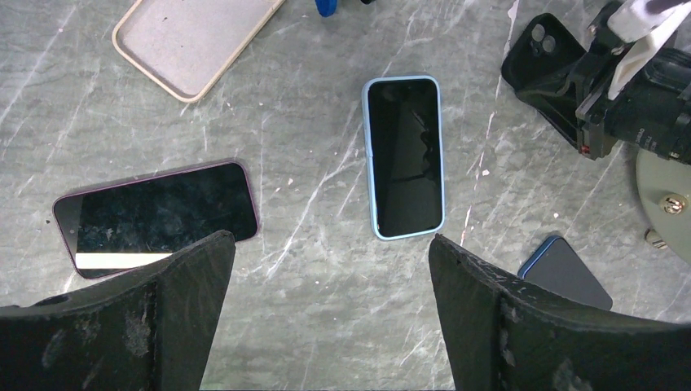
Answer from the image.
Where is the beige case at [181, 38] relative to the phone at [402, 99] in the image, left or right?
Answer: left
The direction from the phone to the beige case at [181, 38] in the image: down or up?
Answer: up
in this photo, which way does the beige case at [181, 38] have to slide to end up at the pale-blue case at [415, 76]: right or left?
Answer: right
